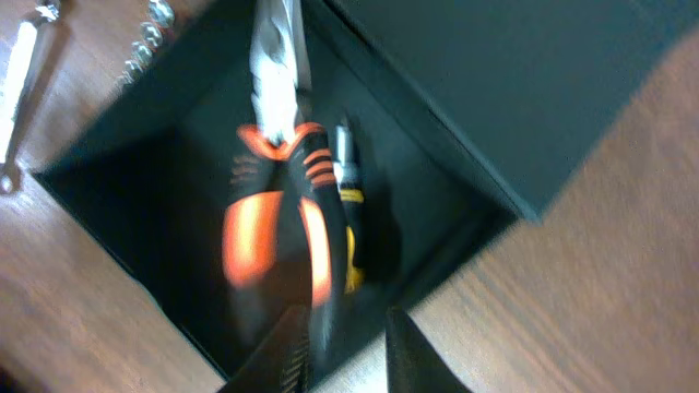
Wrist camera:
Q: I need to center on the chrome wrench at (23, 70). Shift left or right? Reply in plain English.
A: The answer is left.
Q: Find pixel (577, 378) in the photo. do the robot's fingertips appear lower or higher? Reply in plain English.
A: The robot's fingertips are higher in the photo.
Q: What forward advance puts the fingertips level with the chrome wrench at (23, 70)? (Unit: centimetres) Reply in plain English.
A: Something like 21.6 cm.
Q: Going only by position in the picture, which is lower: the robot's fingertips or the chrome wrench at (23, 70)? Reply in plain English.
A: In the picture, the robot's fingertips appear lower than the chrome wrench at (23, 70).
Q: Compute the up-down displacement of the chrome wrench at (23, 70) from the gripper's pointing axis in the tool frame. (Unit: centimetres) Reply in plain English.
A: 4.6 cm up relative to the gripper axis.
